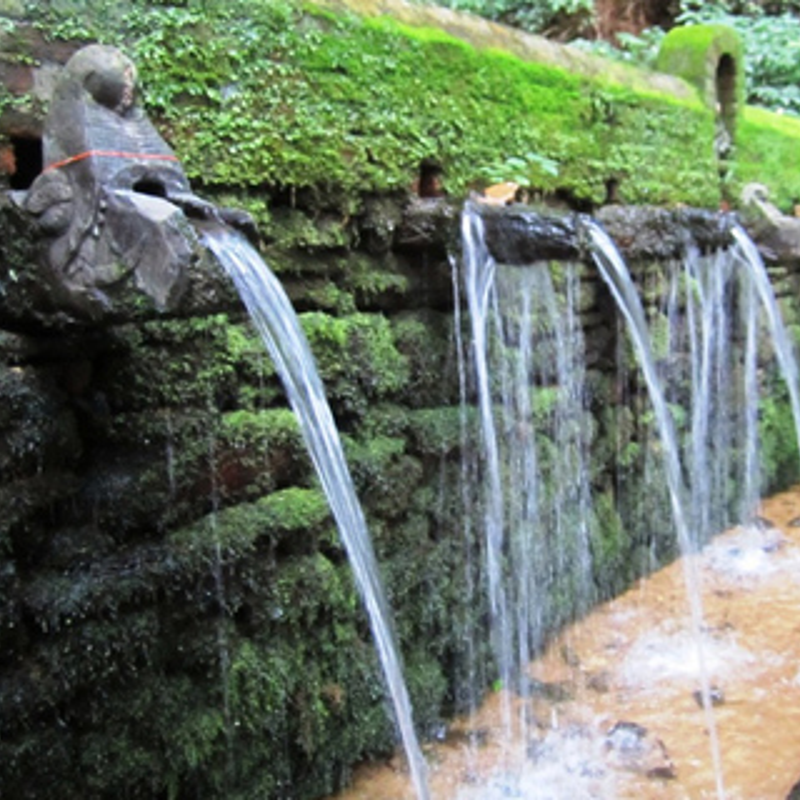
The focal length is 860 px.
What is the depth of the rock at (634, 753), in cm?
280.3
